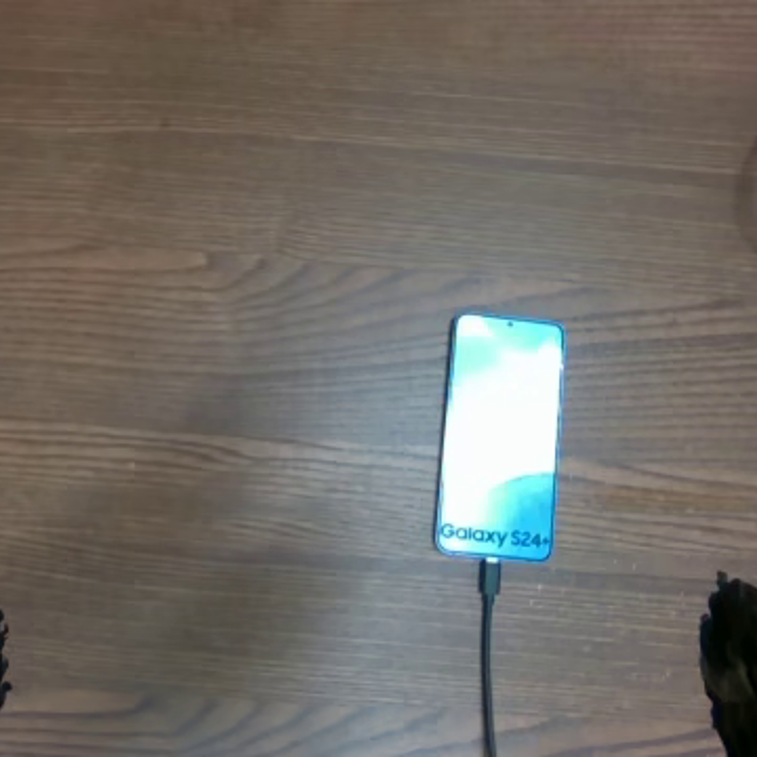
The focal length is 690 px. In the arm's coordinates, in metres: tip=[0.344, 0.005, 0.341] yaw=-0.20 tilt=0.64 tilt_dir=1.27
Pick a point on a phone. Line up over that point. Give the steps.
Phone: at (507, 350)
Spot straight below the gripper: (296, 529)
Gap right in the picture ≈ 0.137 m
Gap up in the picture ≈ 0.118 m
Picture right, in the arm's axes = (cos(yaw), sin(yaw)) = (cos(-0.20), sin(-0.20)) = (0.980, -0.199)
Picture up, in the arm's axes = (-sin(yaw), cos(yaw)) = (0.199, 0.980)
Move = gap right * picture right + gap up * picture up = 0.137 * (0.980, -0.199) + 0.118 * (0.199, 0.980) = (0.158, 0.088) m
Target = tip + move = (0.344, 0.005) + (0.158, 0.088) = (0.502, 0.093) m
Distance to move = sqrt(0.158^2 + 0.088^2) = 0.181 m
Lined up to begin with (within 0.02 m)? 0.181 >= 0.02, so no
